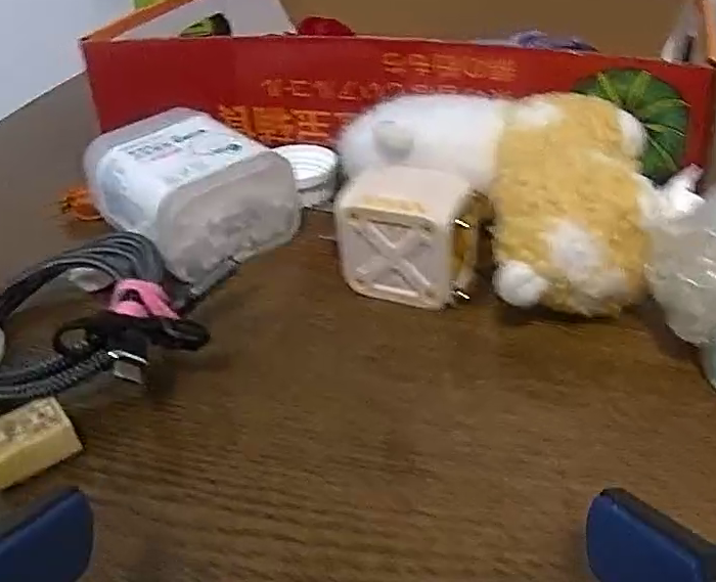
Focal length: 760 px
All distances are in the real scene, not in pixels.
What distance separates the spot at (127, 272) from the spot at (440, 240)? 0.119 m
Let me know the depth of the spot at (440, 240). 0.260 m
What's the depth of the spot at (715, 469) in this frame? 0.202 m
Depth reading at the spot at (458, 430)? 0.227 m
